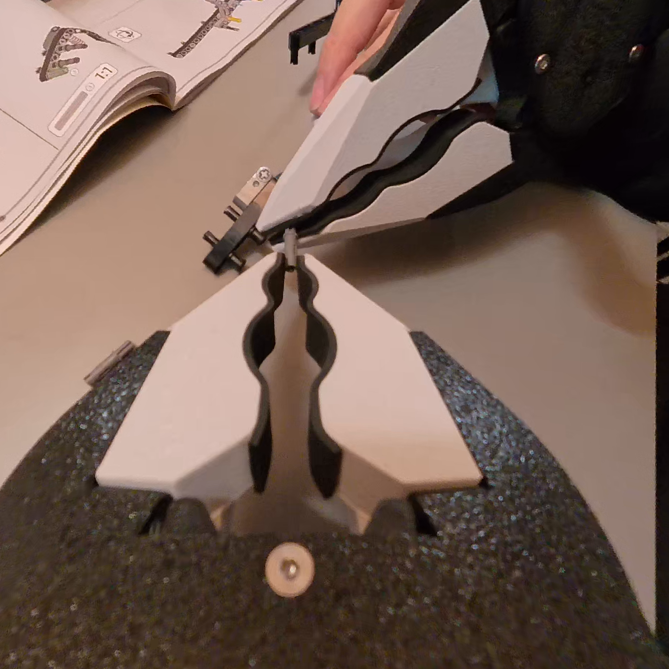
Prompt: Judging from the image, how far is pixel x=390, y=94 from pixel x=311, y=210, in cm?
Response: 4.6 cm

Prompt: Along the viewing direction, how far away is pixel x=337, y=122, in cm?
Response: 12.9 cm

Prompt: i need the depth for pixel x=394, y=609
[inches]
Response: 2.0 in

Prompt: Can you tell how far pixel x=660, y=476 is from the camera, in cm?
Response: 21.0 cm

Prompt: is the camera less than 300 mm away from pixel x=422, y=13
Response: yes

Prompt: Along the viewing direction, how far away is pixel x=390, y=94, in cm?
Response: 12.7 cm

